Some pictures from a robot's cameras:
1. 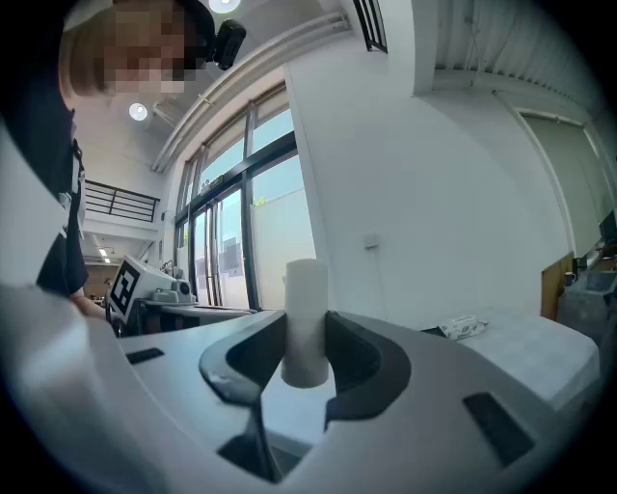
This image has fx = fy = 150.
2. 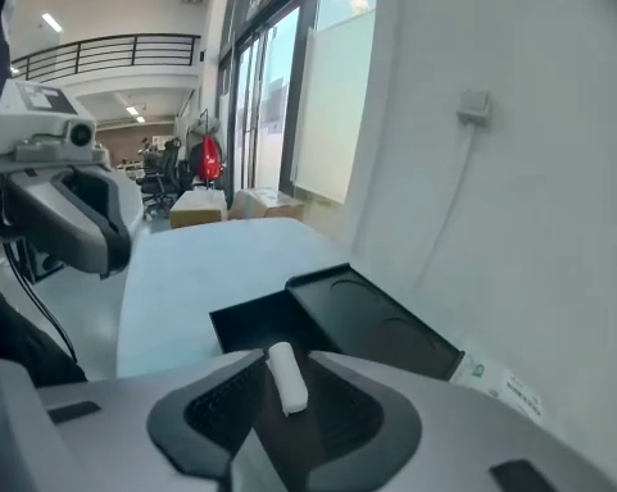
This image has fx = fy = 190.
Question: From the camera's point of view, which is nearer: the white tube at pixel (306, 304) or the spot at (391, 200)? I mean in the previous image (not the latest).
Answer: the white tube at pixel (306, 304)

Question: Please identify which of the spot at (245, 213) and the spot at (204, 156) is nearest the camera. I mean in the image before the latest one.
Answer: the spot at (245, 213)

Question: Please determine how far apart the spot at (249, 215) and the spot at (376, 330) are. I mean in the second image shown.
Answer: approximately 1.19 meters

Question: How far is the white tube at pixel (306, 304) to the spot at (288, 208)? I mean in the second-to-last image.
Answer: approximately 1.49 meters

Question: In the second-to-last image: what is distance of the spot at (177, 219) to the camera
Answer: approximately 2.63 meters

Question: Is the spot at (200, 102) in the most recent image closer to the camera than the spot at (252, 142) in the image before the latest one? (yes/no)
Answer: no

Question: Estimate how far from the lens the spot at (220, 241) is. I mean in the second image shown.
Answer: approximately 0.55 meters

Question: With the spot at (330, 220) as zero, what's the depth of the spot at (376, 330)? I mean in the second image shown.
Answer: approximately -1.21 meters

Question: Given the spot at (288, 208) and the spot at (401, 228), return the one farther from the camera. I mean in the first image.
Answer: the spot at (288, 208)

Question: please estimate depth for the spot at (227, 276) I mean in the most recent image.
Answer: approximately 0.41 meters

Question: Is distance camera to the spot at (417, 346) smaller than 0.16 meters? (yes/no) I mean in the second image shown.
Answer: no

